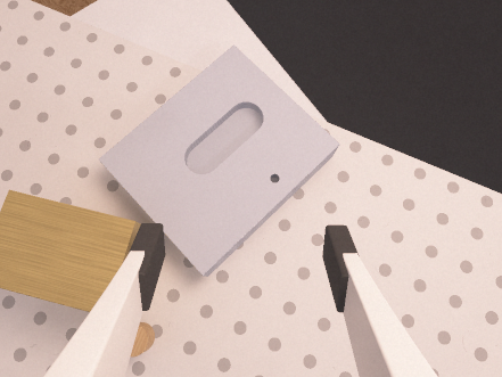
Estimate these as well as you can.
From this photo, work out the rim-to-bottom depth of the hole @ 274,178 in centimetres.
approximately 1.2 centimeters

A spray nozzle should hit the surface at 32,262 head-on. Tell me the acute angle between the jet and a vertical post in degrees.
approximately 0 degrees

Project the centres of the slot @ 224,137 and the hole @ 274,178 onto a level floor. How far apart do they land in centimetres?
approximately 5.7 centimeters

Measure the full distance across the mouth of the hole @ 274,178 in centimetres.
approximately 0.8 centimeters

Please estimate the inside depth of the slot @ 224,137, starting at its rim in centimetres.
approximately 1.4 centimeters

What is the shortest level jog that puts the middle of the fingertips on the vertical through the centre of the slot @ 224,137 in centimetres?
approximately 10.9 centimeters

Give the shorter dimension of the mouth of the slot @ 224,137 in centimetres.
approximately 3.1 centimeters

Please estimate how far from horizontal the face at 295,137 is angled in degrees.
approximately 0 degrees

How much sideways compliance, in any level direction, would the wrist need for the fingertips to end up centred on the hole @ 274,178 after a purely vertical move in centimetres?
approximately 7.3 centimeters

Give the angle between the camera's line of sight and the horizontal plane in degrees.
approximately 77 degrees

